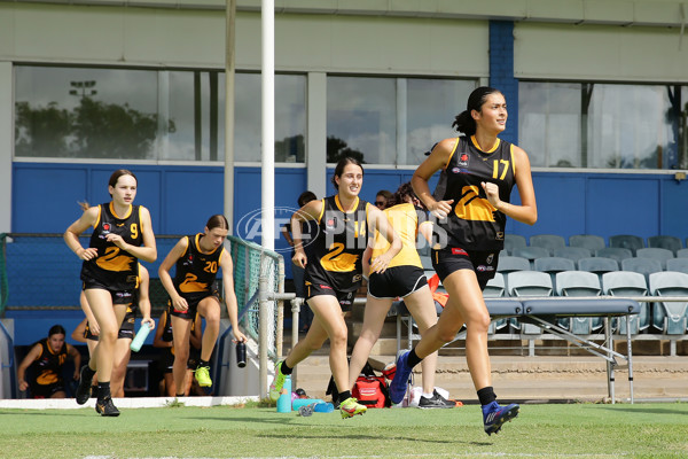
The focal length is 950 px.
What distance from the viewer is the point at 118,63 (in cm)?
1639

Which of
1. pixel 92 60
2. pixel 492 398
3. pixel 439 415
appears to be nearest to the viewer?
pixel 492 398

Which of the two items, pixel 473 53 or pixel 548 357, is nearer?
pixel 548 357

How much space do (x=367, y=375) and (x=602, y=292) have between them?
5.61m

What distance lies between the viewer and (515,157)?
19.4ft

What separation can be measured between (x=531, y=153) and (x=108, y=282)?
1122 centimetres

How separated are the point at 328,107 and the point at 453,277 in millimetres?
11609

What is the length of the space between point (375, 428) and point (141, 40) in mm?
11414

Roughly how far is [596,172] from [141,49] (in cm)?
848

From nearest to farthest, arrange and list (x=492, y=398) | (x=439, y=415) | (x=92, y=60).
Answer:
1. (x=492, y=398)
2. (x=439, y=415)
3. (x=92, y=60)

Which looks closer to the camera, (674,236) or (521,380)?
(521,380)

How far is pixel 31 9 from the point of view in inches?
634

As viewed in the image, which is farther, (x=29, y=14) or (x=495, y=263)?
(x=29, y=14)

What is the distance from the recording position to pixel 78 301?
14867 mm

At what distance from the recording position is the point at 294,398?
340 inches

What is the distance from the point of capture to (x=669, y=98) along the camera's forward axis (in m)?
18.0

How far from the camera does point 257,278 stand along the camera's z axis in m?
11.2

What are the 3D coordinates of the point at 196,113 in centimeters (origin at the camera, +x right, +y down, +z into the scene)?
(-261, -206, 1689)

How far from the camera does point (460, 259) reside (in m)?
5.80

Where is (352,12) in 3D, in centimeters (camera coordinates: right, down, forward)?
(15, -379, 1664)

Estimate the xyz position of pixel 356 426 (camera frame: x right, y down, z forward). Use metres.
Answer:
(0.09, 1.41, 6.83)

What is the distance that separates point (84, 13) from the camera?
53.4 ft

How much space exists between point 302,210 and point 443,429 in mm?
1898
